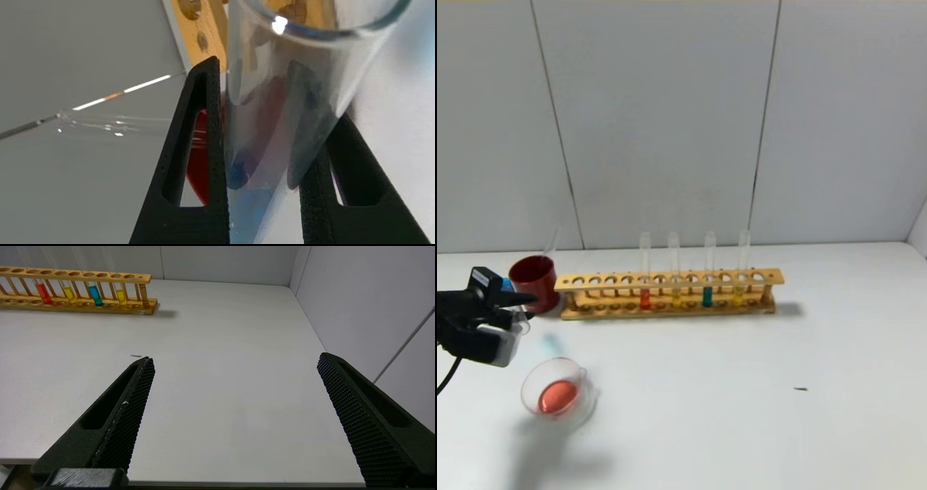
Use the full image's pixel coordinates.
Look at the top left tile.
Depth-wise, of the spot at x=425, y=183 and the spot at x=153, y=228, the nearer is the spot at x=153, y=228.
A string stretched from the spot at x=7, y=149 to the spot at x=167, y=104 would measure 15 cm.
The distance from the spot at x=33, y=96 to the spot at x=153, y=228 is 33 cm.
